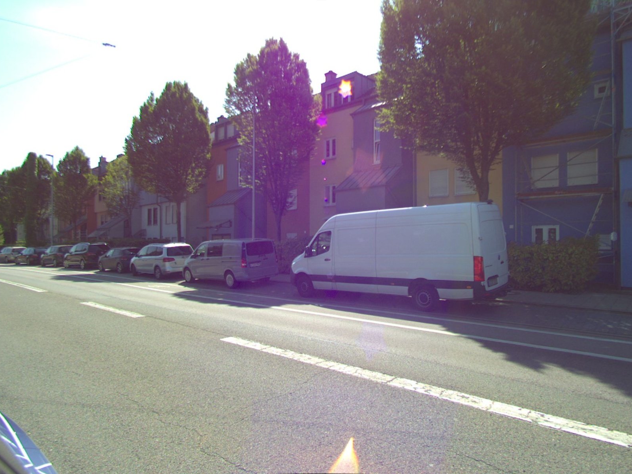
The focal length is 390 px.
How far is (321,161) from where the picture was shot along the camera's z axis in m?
23.4

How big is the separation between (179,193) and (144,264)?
7.60m

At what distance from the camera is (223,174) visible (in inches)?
1183

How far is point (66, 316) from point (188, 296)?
174 inches

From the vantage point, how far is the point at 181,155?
2593 cm

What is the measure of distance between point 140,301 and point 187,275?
24.0ft

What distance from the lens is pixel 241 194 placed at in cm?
2624

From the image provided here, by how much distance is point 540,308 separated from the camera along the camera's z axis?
9589 millimetres

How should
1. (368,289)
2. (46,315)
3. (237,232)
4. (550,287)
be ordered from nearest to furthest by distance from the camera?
1. (46,315)
2. (368,289)
3. (550,287)
4. (237,232)

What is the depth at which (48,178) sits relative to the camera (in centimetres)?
4719

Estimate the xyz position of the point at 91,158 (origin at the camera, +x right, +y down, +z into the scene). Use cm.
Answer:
(-2310, -781, 4100)

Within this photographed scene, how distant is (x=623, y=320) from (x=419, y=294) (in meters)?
4.27

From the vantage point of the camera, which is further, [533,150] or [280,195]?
[280,195]

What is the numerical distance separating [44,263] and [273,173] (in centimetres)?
2227

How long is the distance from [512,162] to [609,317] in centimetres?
919

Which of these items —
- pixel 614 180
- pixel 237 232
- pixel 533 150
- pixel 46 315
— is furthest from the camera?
pixel 237 232

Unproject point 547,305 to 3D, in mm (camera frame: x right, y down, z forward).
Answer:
(5818, 1662, 9798)

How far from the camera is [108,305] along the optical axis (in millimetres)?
9785

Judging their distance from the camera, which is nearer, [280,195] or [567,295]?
[567,295]

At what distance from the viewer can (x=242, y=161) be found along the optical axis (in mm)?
26767

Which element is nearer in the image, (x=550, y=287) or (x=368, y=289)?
(x=368, y=289)

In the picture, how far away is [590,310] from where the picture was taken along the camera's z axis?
9.10m

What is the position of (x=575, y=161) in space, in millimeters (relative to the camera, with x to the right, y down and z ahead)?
(9803, -2757, 14659)
